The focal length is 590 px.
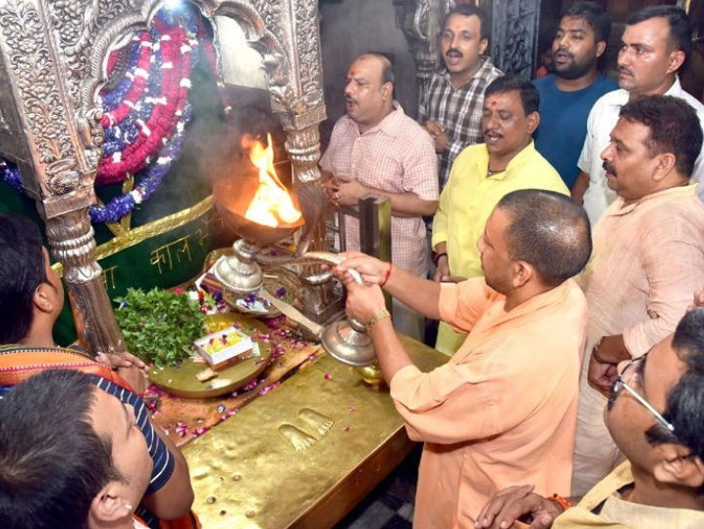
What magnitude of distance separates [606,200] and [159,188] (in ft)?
10.3

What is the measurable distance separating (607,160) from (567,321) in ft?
3.68

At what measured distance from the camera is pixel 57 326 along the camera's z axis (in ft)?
13.2

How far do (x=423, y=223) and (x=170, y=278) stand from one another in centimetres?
207

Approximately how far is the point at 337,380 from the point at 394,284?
856 millimetres

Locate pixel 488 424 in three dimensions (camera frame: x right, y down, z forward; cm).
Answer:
(45, 53, 201)

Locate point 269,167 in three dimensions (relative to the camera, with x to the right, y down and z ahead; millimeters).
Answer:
(-479, -560, 3412)

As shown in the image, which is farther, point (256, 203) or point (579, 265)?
point (256, 203)

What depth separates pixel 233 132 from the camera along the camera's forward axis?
190 inches

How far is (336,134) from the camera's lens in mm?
4510

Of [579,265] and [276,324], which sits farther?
[276,324]

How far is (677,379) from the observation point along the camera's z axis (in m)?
1.31

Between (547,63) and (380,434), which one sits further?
(547,63)

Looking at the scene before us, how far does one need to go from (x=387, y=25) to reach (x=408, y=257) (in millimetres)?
2341

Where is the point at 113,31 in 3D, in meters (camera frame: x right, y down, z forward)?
(-1.19, -1.16, 2.91)

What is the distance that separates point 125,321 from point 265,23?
2.02 meters

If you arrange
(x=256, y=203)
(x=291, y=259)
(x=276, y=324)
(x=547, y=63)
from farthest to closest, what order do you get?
1. (x=547, y=63)
2. (x=276, y=324)
3. (x=256, y=203)
4. (x=291, y=259)

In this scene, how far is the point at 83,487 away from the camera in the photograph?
130 centimetres

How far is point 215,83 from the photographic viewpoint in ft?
14.9

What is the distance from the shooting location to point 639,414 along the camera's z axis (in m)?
1.38

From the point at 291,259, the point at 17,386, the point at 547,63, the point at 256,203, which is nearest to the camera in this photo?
the point at 17,386

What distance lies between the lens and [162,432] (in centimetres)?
207

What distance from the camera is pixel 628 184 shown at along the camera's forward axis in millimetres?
2736
